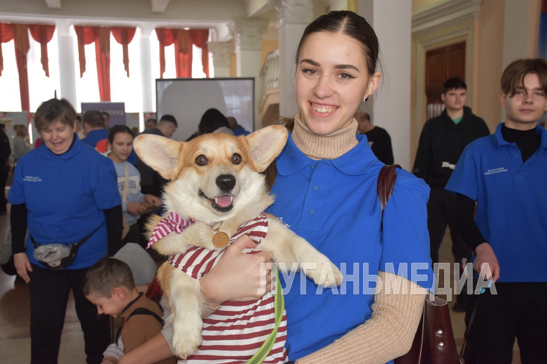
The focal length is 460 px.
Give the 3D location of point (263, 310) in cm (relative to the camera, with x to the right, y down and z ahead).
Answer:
(-3, 40, 143)

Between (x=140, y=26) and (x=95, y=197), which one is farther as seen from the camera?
(x=140, y=26)

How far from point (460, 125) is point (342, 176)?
3.79 meters

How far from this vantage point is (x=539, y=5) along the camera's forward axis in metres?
5.33

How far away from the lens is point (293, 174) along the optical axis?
5.04ft

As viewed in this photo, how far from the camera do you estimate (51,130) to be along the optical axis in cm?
312

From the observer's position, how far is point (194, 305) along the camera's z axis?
144cm

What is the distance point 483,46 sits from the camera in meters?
8.09

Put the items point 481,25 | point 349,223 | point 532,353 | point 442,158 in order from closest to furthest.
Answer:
point 349,223, point 532,353, point 442,158, point 481,25

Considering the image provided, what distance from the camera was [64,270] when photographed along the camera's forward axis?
10.3 ft

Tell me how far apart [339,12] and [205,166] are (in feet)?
2.42

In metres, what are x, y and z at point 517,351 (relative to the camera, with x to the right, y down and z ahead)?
(2.06, 1.43, 3.85)

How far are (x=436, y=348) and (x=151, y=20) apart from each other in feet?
49.5

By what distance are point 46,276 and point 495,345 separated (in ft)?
9.09

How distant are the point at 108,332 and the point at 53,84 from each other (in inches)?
659

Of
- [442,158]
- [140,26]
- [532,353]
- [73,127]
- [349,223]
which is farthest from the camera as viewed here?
[140,26]

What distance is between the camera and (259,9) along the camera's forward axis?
12.8 m

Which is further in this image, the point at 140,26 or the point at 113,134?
the point at 140,26

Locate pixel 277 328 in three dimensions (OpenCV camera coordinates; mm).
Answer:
(11, 429, 1339)

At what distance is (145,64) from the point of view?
1847 cm

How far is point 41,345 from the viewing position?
3.06 m

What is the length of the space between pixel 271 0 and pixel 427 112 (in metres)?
4.29

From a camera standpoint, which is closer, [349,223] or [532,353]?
[349,223]
